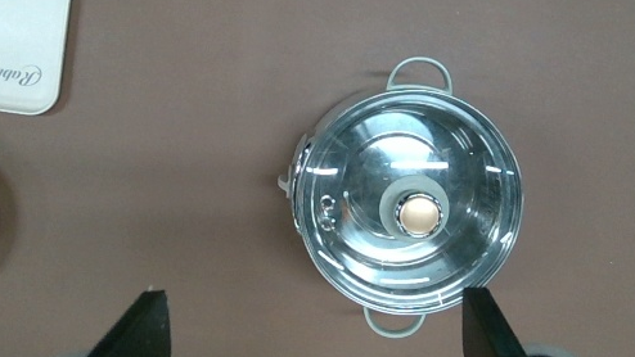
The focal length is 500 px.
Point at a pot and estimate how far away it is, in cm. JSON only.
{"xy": [401, 188], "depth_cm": 50.6}
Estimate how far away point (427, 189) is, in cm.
50.0
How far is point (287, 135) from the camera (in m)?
0.649
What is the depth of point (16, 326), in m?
0.643
